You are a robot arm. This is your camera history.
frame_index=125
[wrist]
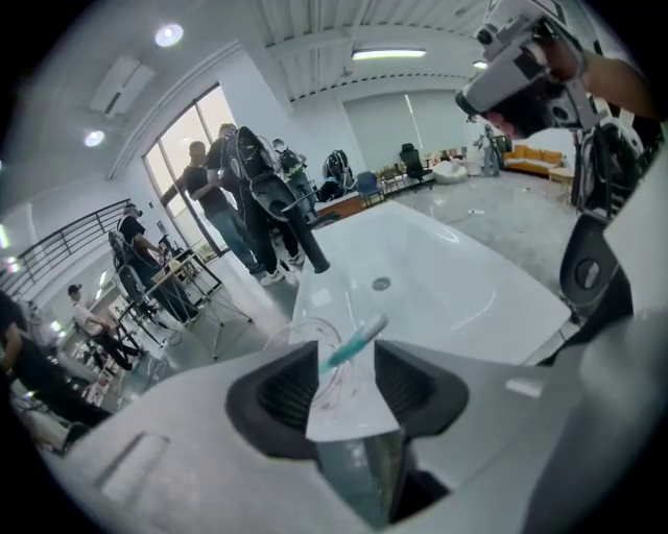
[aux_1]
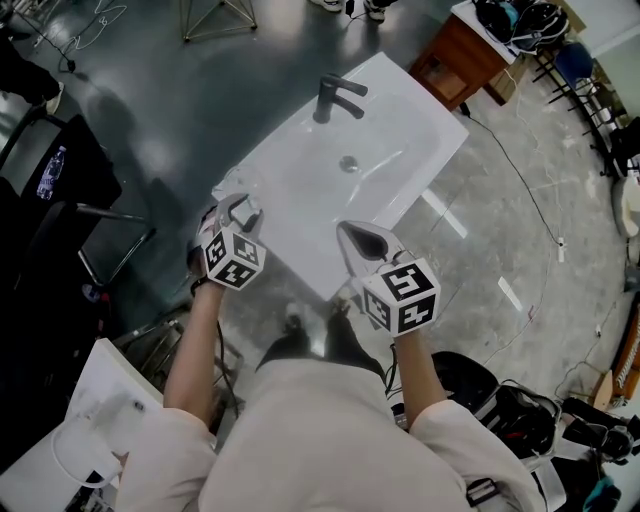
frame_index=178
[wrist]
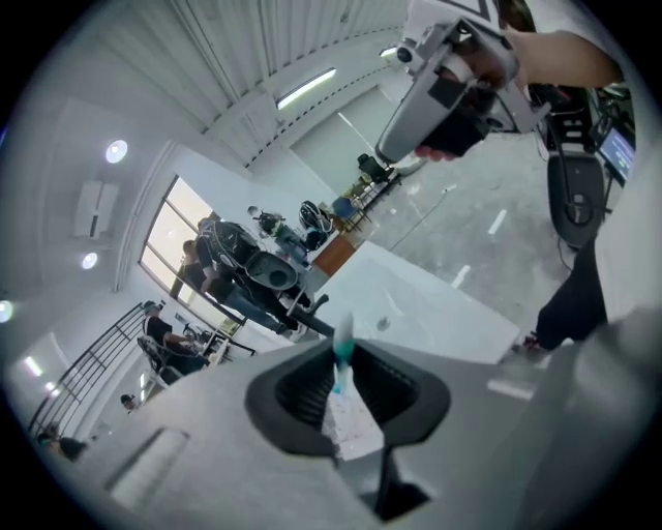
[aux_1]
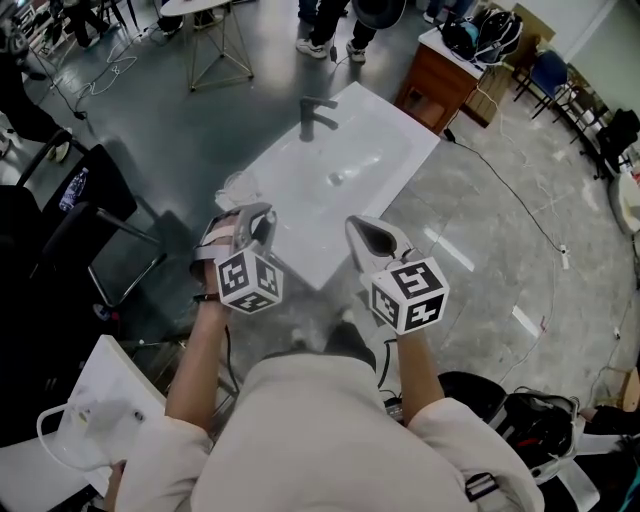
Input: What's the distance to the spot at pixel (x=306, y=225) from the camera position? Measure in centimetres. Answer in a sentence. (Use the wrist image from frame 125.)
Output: Looking through the camera, the spot at pixel (x=306, y=225) is about 35 cm away.
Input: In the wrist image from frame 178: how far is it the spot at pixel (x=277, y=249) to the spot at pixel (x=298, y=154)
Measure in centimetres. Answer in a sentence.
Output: The spot at pixel (x=298, y=154) lies at a distance from the spot at pixel (x=277, y=249) of about 243 cm.
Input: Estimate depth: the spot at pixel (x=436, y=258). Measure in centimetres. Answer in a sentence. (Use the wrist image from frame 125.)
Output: The estimated depth of the spot at pixel (x=436, y=258) from the camera is 31 cm.
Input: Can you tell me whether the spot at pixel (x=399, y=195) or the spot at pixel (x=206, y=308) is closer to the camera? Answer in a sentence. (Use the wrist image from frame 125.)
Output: Comparing the spot at pixel (x=399, y=195) with the spot at pixel (x=206, y=308), the nearer to the camera is the spot at pixel (x=206, y=308).
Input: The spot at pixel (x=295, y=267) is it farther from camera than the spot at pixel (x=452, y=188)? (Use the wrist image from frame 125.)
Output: no
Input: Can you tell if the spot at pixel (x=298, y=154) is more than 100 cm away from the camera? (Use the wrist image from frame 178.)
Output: yes
